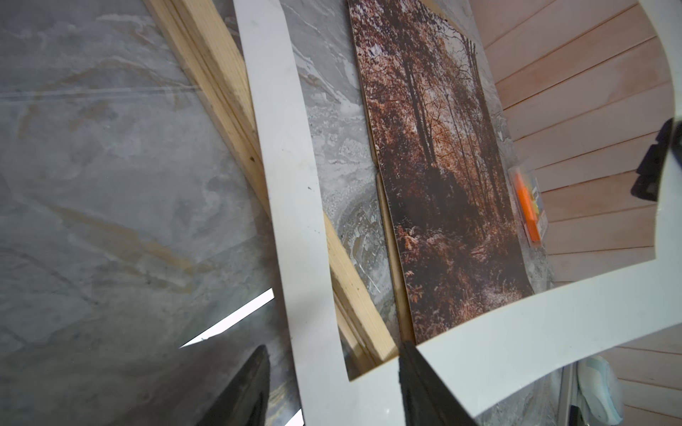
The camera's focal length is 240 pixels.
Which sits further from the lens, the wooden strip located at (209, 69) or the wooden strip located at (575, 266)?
wooden strip located at (575, 266)
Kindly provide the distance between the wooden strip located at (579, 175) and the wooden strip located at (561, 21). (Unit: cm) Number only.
26.5
